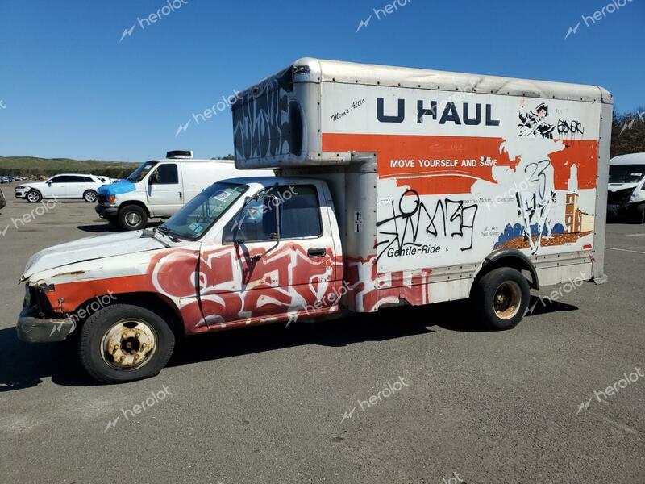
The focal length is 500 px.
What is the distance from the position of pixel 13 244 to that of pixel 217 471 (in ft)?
39.7

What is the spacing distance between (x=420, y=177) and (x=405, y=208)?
1.21 feet

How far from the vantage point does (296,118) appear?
4.85 meters

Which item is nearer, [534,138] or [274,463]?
[274,463]

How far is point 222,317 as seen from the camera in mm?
4719

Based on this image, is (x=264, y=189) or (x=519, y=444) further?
(x=264, y=189)

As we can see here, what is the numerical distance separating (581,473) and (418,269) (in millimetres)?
2626

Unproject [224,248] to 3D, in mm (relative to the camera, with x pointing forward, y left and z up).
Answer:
(4656, 914, -64)

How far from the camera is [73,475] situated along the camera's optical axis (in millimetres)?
3129

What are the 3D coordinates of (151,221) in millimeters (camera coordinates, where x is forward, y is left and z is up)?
(16688, 5729, 688)

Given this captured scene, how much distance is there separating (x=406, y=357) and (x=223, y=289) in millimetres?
1971

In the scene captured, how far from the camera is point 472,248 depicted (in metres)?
5.67

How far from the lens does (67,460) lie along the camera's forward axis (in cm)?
330

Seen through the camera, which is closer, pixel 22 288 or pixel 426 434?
pixel 426 434

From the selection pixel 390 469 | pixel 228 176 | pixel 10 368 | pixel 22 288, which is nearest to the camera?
pixel 390 469

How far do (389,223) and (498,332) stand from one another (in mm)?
2003

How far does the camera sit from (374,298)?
5172 mm

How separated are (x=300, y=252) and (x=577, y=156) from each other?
12.2 ft

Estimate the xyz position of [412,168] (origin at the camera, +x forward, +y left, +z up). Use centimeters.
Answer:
(521, -94, 76)

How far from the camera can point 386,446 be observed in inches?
136

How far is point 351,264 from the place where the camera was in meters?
5.15

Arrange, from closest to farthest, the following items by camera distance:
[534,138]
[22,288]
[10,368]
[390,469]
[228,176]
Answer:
[390,469], [10,368], [534,138], [22,288], [228,176]

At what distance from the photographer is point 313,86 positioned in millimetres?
4641
